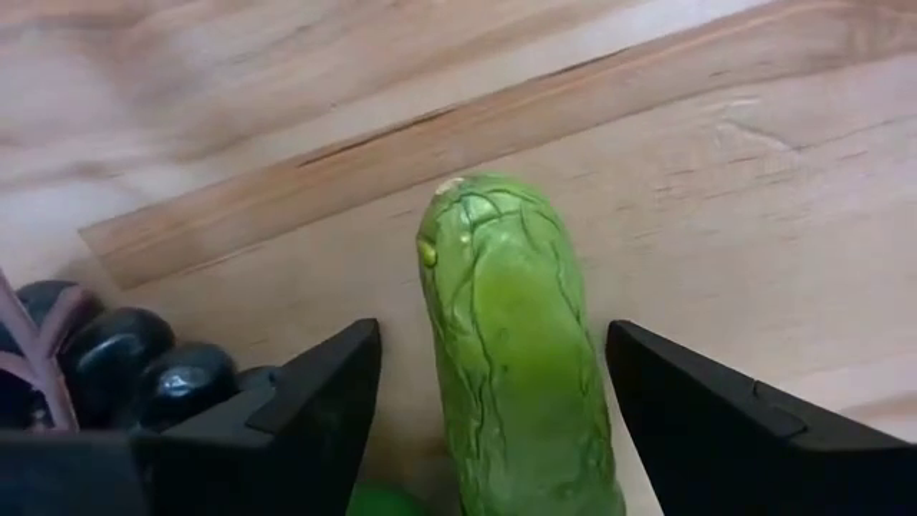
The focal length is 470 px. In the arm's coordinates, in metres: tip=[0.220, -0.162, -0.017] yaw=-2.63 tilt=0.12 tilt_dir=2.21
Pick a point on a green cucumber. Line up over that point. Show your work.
Green cucumber: pixel (510, 374)
Going straight down, the gripper lands at: (504, 342)
Gap right in the picture ≈ -0.002 m
Gap up in the picture ≈ 0.010 m (as if seen from straight overhead; perspective puts the point's pixel below the landing spot)
Picture right, in the arm's axes = (cos(yaw), sin(yaw)) = (cos(-2.63), sin(-2.63)) = (-0.872, -0.490)
Picture up, in the arm's axes = (-sin(yaw), cos(yaw)) = (0.490, -0.872)
Move = gap right × picture right + gap up × picture up = -0.002 × (-0.872, -0.490) + 0.010 × (0.490, -0.872) = (0.007, -0.008) m
Goal = tip + move = (0.220, -0.162) + (0.007, -0.008) = (0.227, -0.170) m
Distance to move = √(0.007² + (-0.008)²) = 0.011 m
Already lined up (within 0.02 m)? 0.011 < 0.02, so yes
